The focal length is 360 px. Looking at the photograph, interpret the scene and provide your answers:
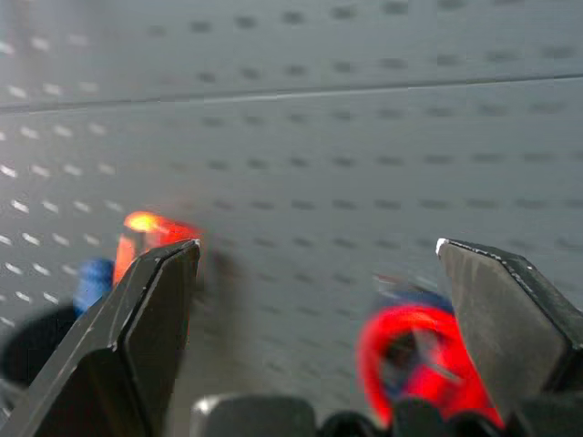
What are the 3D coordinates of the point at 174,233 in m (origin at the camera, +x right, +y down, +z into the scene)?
(-0.077, 0.009, 0.238)

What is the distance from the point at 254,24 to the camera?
0.192 m

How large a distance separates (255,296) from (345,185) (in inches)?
4.18

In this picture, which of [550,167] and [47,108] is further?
[47,108]

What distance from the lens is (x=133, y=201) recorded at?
0.815 ft

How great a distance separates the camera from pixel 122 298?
0.070 meters

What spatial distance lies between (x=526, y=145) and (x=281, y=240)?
0.507ft

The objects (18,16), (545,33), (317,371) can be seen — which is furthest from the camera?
(317,371)

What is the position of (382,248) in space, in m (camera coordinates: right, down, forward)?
(0.058, 0.018, 0.228)

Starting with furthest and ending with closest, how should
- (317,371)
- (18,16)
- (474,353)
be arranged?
(317,371)
(18,16)
(474,353)

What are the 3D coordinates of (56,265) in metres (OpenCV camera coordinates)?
(-0.186, 0.036, 0.283)

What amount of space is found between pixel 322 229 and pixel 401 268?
56mm

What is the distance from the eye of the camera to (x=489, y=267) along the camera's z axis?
0.267 ft

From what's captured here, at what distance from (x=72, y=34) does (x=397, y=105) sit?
0.194 metres

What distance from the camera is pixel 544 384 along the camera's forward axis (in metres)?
0.066

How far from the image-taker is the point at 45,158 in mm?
248

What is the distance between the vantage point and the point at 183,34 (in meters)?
0.199

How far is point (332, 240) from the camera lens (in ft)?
0.766

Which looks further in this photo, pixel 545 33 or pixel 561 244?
pixel 561 244

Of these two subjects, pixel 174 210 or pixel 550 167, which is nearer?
pixel 550 167

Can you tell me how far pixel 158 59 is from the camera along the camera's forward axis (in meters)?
0.207

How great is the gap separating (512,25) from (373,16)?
6.8 centimetres

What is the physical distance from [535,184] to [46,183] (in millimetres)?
321
